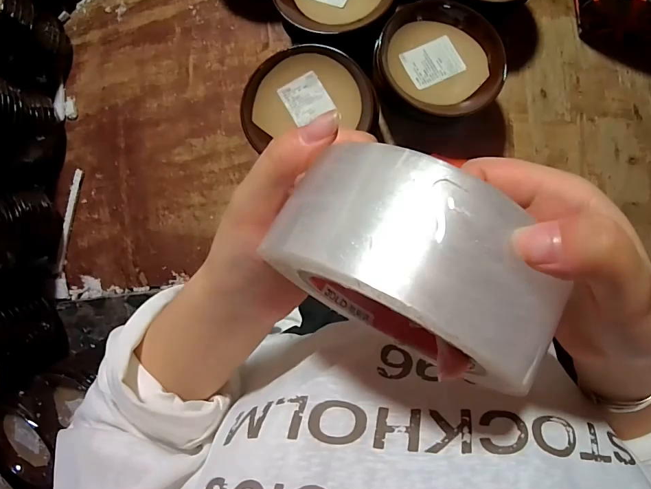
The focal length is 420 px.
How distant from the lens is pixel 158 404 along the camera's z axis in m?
0.224

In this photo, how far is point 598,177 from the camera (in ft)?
1.772

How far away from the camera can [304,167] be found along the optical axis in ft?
0.507

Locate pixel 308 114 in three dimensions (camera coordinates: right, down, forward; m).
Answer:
(-0.020, -0.152, 0.475)

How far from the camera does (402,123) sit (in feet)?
1.842

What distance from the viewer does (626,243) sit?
0.309 feet

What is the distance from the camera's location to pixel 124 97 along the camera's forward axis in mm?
589

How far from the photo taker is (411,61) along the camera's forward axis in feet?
1.510

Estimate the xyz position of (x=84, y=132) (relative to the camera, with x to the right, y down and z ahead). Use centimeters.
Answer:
(-39.5, -19.5, 59.8)

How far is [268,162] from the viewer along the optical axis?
15.8cm

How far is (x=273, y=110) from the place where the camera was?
475 mm

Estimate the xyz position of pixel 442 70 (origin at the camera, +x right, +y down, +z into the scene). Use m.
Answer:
(0.136, -0.210, 0.461)
